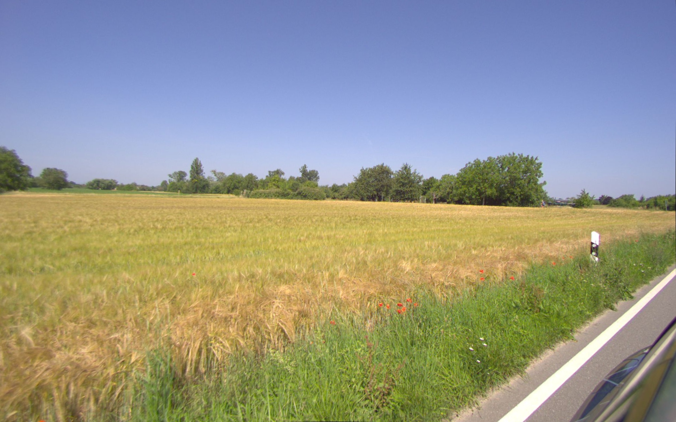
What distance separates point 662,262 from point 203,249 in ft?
38.9

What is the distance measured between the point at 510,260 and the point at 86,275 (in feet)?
27.2

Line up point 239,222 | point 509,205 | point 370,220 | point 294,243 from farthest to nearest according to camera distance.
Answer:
1. point 509,205
2. point 370,220
3. point 239,222
4. point 294,243

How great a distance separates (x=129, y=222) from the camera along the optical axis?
51.0 ft

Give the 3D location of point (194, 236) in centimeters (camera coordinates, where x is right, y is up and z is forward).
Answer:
(-490, -102, 1231)

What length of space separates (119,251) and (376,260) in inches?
248

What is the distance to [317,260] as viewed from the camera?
317 inches

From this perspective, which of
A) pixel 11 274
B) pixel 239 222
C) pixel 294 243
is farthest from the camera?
pixel 239 222

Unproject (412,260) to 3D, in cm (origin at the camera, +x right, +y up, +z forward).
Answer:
(171, -110, 755)

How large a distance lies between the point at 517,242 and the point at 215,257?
9889 mm

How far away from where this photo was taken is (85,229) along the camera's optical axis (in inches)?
472

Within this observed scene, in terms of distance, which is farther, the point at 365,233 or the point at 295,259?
the point at 365,233

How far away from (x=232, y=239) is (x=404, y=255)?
5887 millimetres

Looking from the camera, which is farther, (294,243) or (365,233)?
(365,233)

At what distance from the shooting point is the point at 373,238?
44.5 ft

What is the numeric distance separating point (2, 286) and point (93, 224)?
33.5 feet

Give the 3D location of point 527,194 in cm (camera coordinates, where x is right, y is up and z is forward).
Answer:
(3595, 229, 6481)

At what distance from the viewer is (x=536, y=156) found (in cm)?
6468

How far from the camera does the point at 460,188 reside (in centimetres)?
7109

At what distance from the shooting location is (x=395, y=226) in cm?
1999

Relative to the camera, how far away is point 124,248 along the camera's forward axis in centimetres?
881

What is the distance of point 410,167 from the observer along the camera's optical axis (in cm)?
7496

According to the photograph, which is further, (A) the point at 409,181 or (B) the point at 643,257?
(A) the point at 409,181
